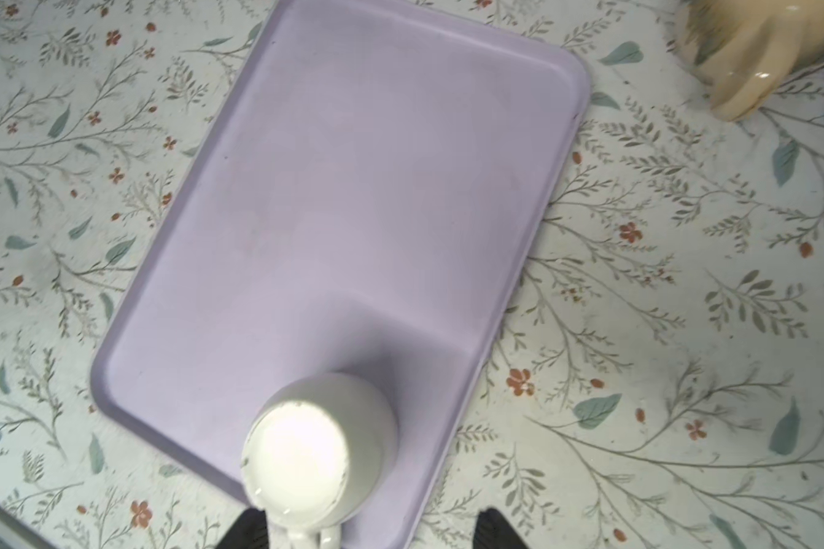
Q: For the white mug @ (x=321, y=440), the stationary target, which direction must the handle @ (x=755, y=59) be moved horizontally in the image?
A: left
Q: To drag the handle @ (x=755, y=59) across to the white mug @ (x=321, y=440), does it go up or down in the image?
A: down
